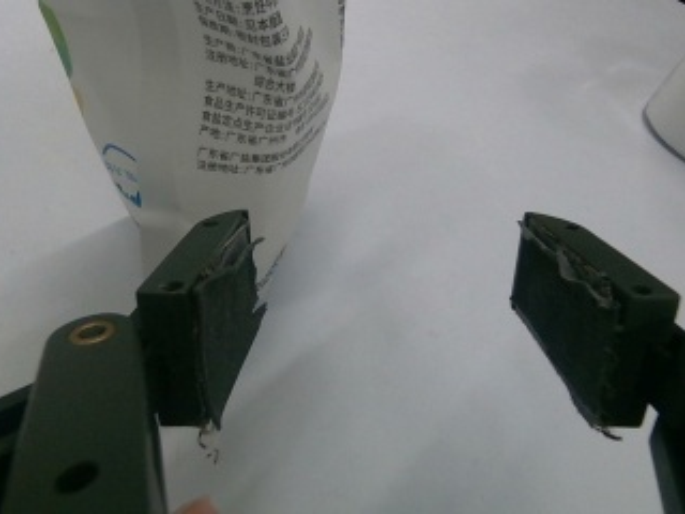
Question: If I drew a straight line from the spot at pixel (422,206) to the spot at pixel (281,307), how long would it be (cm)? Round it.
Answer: 7 cm

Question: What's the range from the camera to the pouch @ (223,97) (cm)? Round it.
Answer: 9 cm

